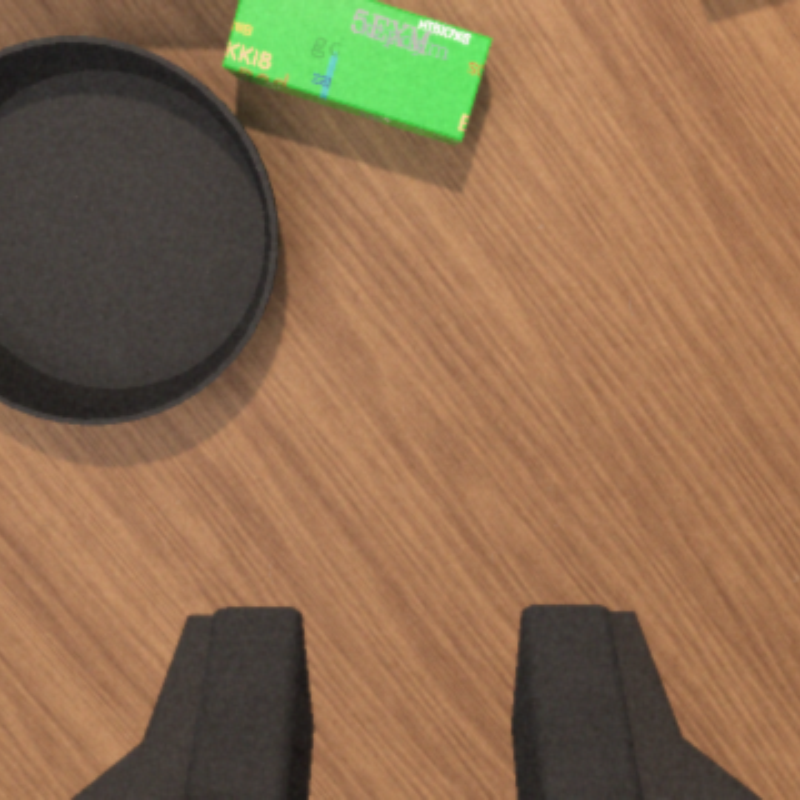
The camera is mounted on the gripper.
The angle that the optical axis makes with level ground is 80°.
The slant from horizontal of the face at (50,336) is 0°.
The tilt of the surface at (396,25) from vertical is 89°.
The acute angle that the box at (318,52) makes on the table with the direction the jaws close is 17°.
